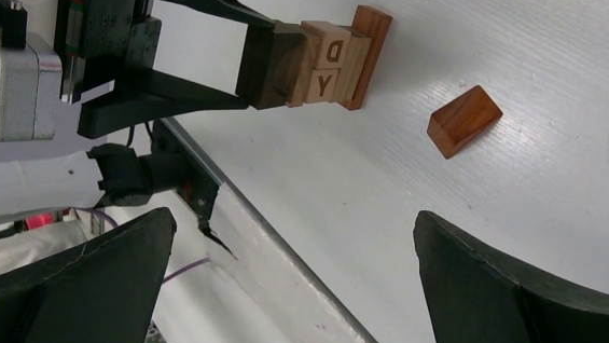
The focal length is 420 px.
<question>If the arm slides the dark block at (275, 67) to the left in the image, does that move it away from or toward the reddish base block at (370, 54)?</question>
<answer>Away from.</answer>
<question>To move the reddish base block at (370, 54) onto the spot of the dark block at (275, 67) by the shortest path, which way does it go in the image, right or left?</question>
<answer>Left.</answer>
